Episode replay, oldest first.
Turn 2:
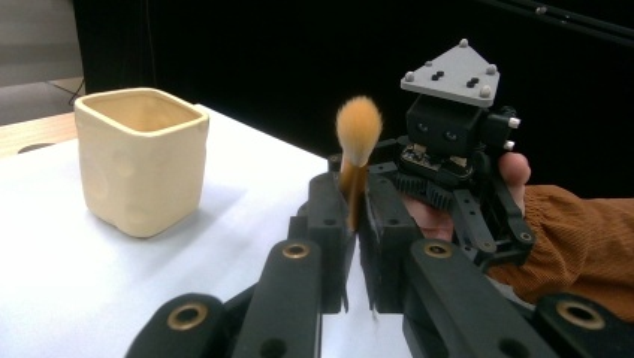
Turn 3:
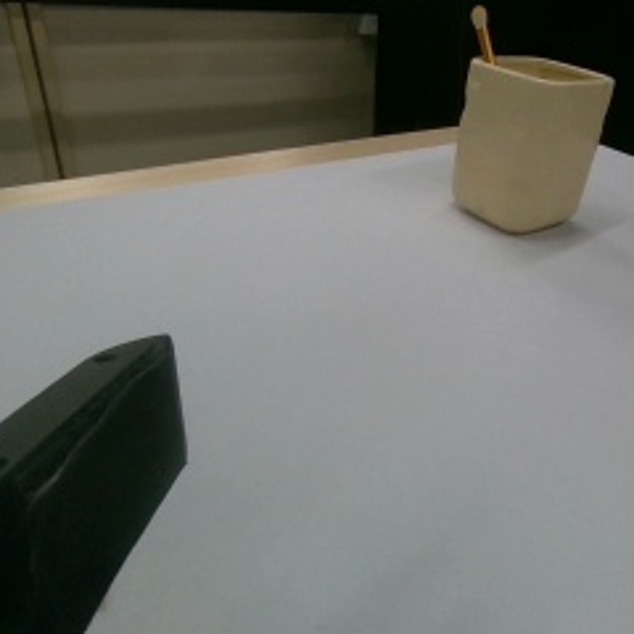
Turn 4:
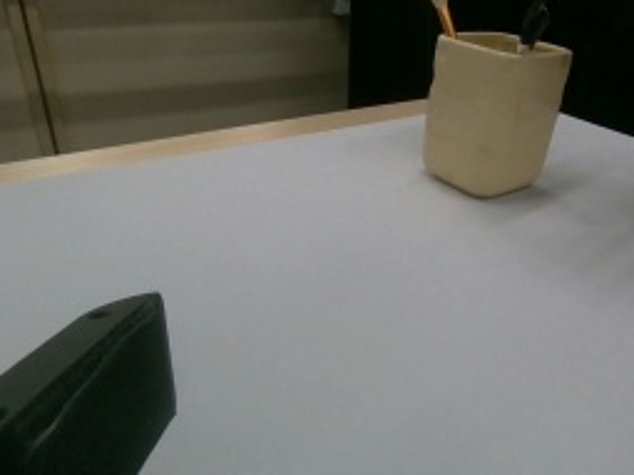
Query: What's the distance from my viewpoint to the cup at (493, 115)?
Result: 15.2 inches
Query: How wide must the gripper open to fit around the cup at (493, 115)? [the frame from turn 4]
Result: 4.0 inches
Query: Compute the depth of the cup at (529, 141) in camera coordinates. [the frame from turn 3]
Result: 15.0 inches
